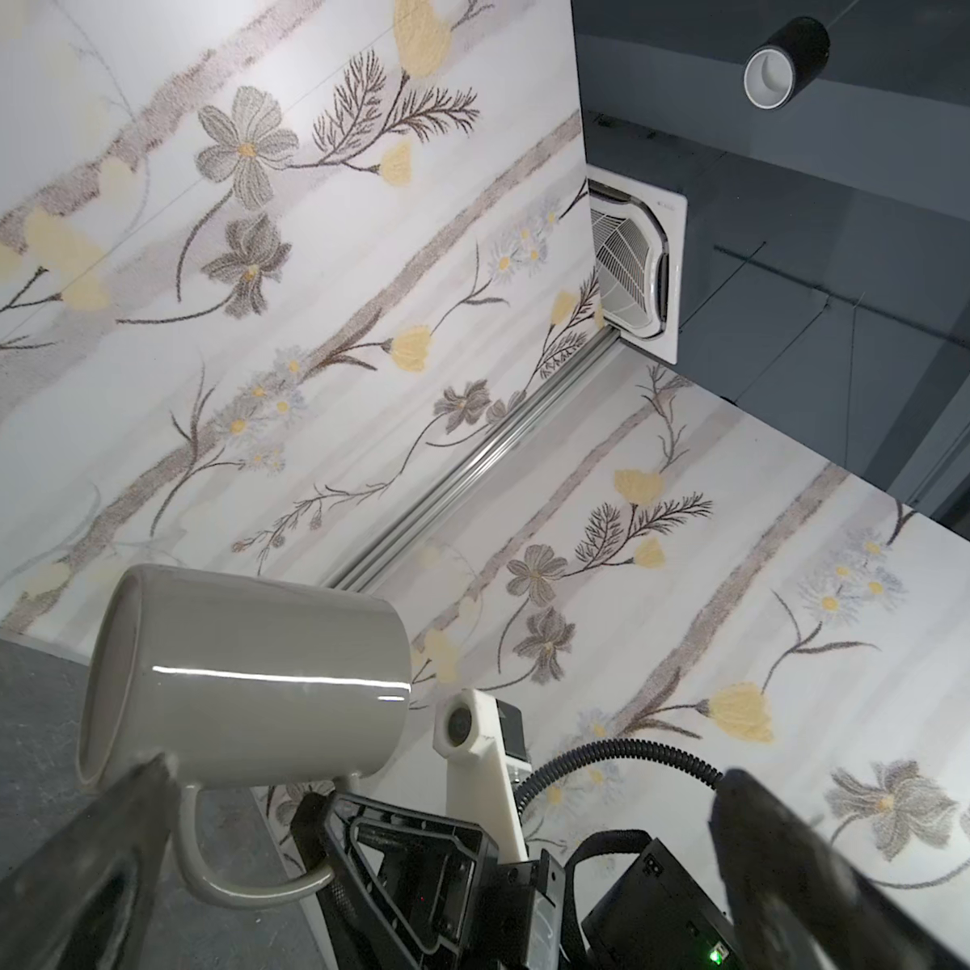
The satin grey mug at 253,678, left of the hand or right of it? Left, as far as I can tell.
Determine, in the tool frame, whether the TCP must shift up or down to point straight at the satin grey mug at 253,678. It's down.
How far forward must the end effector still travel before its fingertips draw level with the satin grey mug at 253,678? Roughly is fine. The satin grey mug at 253,678: 8 cm.
